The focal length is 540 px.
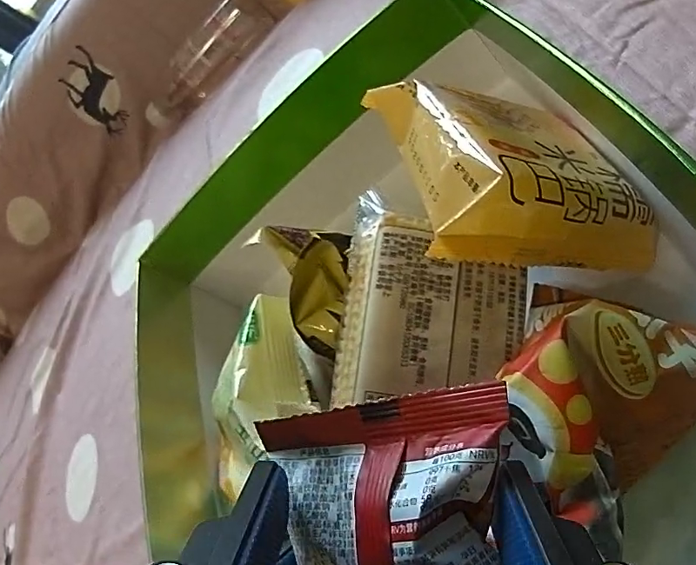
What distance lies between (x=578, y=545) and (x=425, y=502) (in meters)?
0.032

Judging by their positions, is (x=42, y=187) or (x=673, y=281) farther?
(x=42, y=187)

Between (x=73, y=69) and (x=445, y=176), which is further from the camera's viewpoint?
(x=73, y=69)

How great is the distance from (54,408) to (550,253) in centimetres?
48.4

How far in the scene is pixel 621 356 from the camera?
0.382ft

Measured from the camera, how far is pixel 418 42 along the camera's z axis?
0.218 m

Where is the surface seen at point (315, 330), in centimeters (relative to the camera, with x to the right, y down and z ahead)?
(-1.1, 1.6, 18.3)

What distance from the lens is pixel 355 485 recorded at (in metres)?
0.108

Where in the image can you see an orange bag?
(635, 385)

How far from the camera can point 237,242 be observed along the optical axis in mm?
271

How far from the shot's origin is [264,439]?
12.8cm

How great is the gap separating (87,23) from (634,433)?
61.7 cm

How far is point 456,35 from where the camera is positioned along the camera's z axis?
21.8 cm

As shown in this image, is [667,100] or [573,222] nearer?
[573,222]

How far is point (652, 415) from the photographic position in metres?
0.116

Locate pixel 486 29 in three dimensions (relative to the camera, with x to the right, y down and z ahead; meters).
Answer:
(0.053, -0.102, 0.192)

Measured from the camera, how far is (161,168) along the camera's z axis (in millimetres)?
488

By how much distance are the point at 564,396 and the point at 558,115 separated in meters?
0.133
